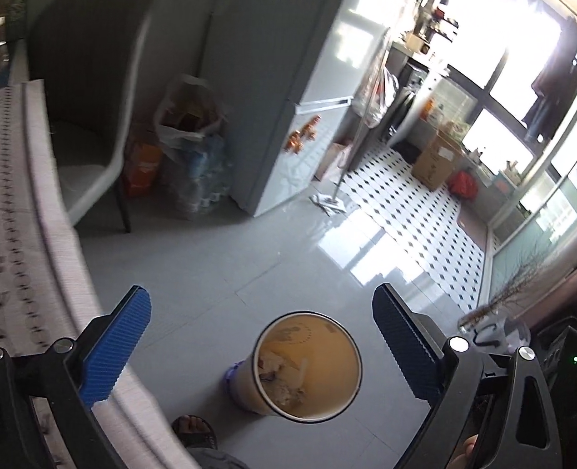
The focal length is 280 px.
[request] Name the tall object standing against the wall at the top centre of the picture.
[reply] A refrigerator
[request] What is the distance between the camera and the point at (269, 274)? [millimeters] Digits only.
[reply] 1113
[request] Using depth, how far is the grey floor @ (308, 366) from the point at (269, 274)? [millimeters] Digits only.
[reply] 494
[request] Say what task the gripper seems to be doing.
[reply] Possibly putting rubbish in a bin
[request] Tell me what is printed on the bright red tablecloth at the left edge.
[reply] The tablecloth at the left edge isn't bright red; it is pale with a darker pattern.
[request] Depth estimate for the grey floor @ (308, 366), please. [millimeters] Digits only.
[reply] 674
